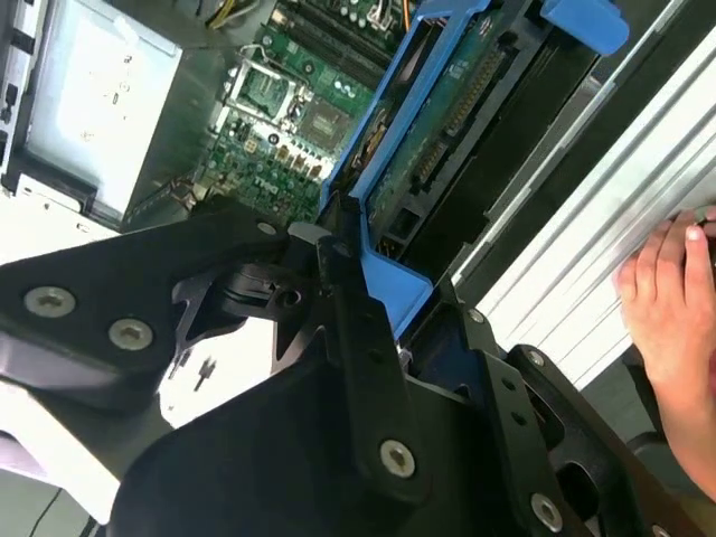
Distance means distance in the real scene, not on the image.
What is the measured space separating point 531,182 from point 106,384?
0.284 m

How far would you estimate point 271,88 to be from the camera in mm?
414

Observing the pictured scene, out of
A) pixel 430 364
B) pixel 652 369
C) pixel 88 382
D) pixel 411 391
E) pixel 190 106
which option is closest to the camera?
pixel 88 382

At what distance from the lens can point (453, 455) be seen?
0.251ft

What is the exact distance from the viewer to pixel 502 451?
0.075m

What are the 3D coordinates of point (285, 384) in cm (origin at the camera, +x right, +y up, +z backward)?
(-1.2, -2.0, -7.6)

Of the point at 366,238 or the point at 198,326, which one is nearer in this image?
the point at 198,326

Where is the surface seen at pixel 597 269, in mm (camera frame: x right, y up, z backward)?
(276, -3, -502)

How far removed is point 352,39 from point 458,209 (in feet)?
1.035

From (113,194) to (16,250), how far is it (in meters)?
0.098

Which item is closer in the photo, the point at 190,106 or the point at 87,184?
the point at 87,184

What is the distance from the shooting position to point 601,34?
103 millimetres

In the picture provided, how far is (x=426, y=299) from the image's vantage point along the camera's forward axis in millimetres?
136

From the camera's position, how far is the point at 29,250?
340 mm

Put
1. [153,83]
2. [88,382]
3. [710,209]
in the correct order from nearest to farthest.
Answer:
[88,382] < [153,83] < [710,209]

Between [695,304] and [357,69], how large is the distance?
1.335 ft

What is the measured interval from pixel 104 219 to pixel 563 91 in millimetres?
325

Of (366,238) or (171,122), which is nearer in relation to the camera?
(366,238)

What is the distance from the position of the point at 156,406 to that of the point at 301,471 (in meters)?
0.025

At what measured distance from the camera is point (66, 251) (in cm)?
7.4

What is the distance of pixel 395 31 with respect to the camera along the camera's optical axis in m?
0.375

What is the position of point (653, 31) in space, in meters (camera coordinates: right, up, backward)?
(0.168, 0.132, -0.247)

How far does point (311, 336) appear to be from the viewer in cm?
9.4
